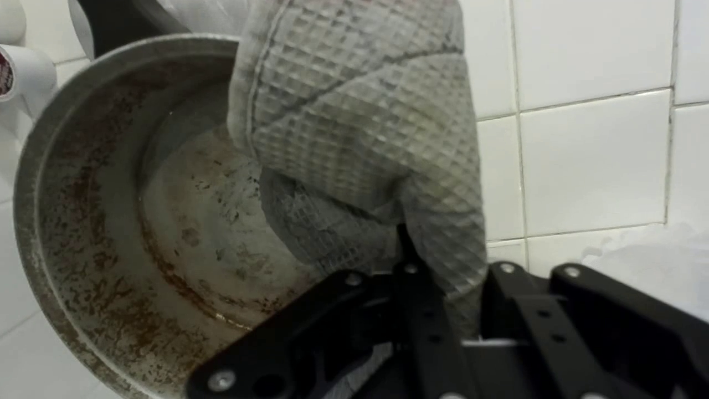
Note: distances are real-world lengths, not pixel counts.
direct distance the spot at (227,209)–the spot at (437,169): 5 inches
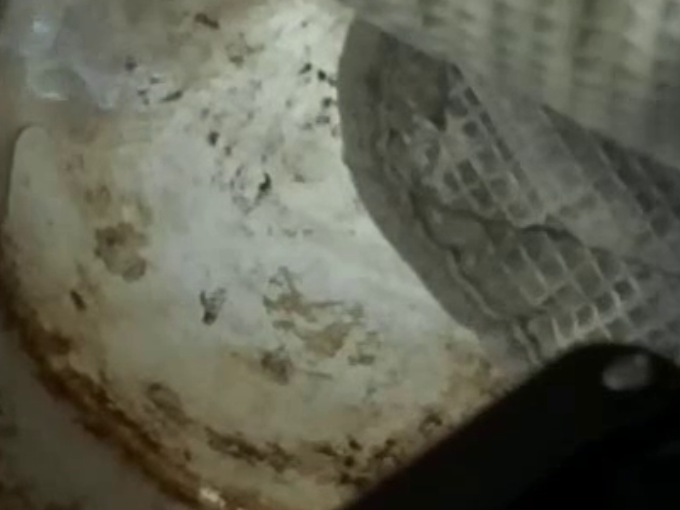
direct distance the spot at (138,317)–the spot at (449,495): 6 inches
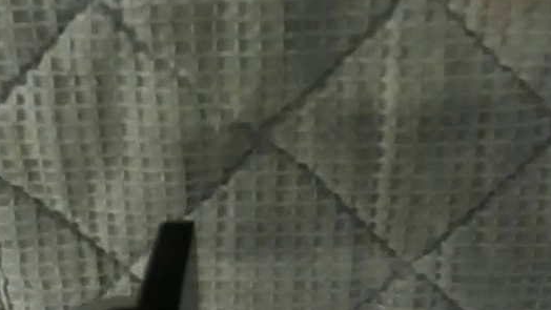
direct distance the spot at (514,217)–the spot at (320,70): 2 inches
